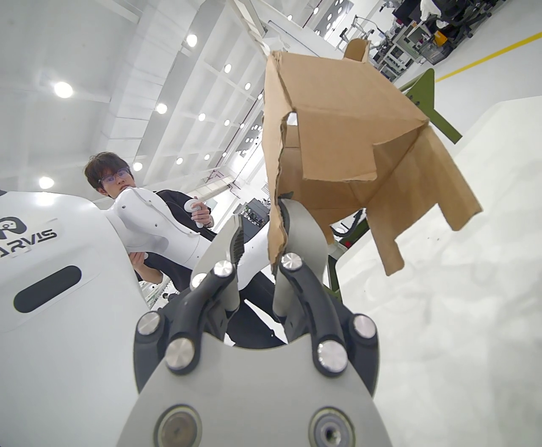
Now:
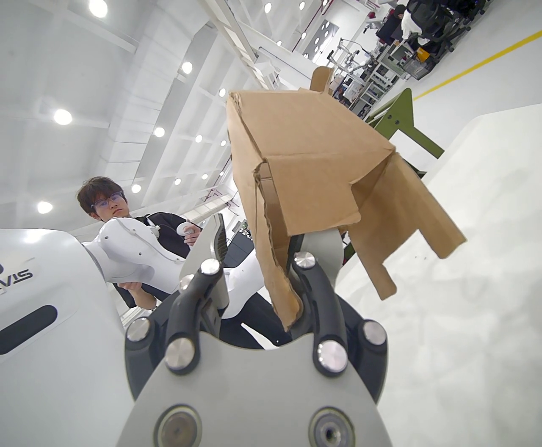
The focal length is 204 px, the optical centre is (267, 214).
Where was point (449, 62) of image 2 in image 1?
[467, 48]
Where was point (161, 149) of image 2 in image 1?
[163, 126]
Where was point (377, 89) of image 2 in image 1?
[390, 73]
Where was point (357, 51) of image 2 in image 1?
[372, 31]
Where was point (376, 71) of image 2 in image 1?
[390, 53]
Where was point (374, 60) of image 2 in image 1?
[388, 41]
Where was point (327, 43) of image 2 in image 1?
[340, 20]
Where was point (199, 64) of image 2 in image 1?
[204, 37]
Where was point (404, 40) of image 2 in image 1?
[422, 21]
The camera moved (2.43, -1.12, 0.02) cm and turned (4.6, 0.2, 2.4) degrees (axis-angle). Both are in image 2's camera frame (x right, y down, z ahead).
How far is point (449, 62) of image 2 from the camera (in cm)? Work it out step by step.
In image 1: (467, 48)
Lens distortion: too large to triangulate
Depth by eye: about 250.8 cm
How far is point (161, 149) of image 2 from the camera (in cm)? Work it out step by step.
In image 1: (163, 126)
Lens distortion: small
With the camera's turn undone = (163, 126) rotated by (-4.6, -0.2, -2.4) degrees = (162, 149)
Parallax in x = 162 - 161 = 1 px, too small to triangulate
Depth by eye: about 386.2 cm
